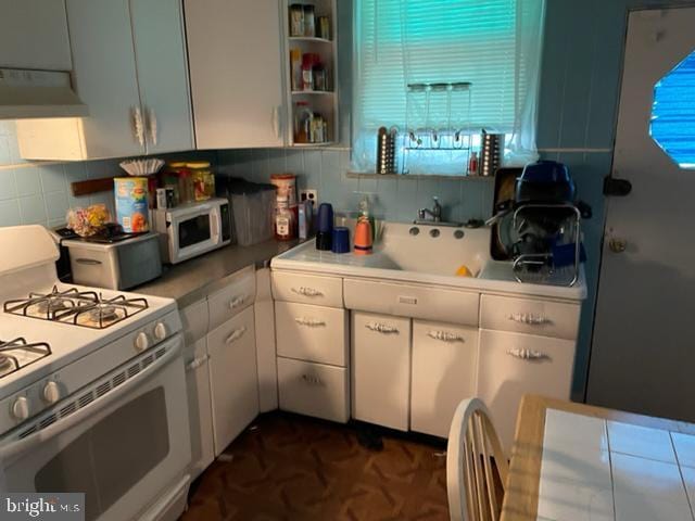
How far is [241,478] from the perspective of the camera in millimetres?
2217

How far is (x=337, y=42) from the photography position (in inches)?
102

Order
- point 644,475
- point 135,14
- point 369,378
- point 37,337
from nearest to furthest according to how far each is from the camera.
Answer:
point 644,475 → point 37,337 → point 135,14 → point 369,378

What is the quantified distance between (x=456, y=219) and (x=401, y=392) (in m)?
0.84

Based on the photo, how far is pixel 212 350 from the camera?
83.8 inches

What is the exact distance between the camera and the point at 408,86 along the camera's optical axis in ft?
8.19

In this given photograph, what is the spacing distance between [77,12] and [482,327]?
1.77 meters

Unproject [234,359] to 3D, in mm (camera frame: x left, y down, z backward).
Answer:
(472, 414, -2291)

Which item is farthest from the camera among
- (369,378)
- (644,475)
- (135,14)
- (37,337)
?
(369,378)

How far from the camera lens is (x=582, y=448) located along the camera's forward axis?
1180 mm

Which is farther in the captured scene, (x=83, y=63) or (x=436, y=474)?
(x=436, y=474)

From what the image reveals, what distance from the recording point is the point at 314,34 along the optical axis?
2482 millimetres

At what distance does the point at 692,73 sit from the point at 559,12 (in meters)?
0.57

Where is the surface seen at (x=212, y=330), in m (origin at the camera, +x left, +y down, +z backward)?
(0.52, 0.27, -2.11)

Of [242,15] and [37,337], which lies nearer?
[37,337]

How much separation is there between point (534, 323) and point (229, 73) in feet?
5.29

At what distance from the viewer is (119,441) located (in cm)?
160

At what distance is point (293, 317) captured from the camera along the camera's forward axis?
2428 mm

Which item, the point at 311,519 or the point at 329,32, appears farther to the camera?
the point at 329,32

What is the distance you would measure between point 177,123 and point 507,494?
1861mm

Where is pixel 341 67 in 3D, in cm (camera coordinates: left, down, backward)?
(3, -92, -262)

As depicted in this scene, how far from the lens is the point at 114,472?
159 cm

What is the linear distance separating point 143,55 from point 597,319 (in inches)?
86.0
